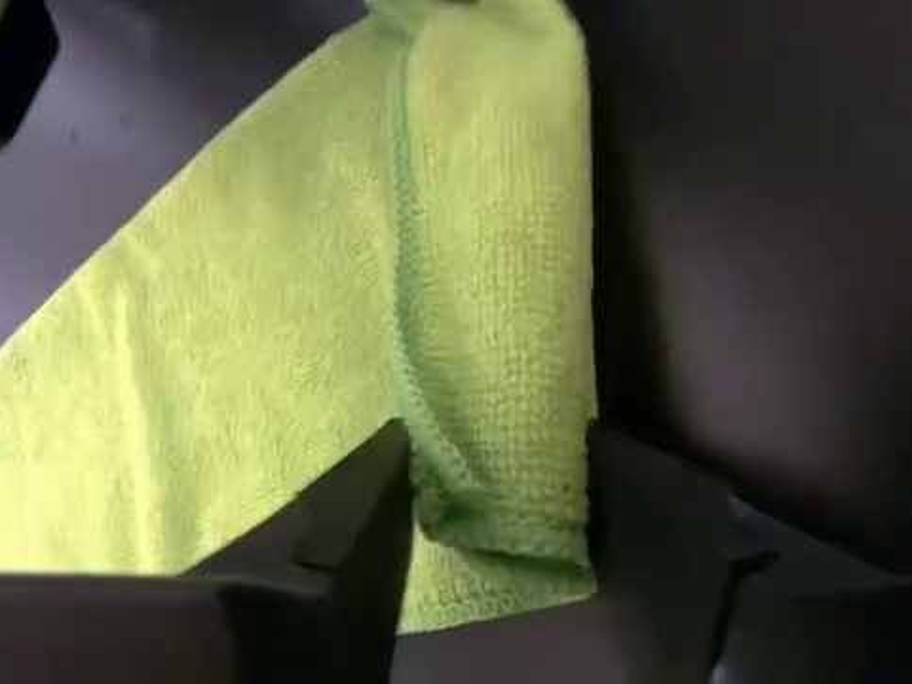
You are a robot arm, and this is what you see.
the towel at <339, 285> height off gripper centerline, wrist view: 0.6 in up
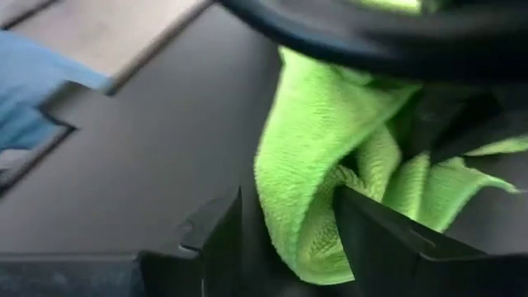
the towel at <338, 110> height off gripper centerline, wrist view: 1.3 in up
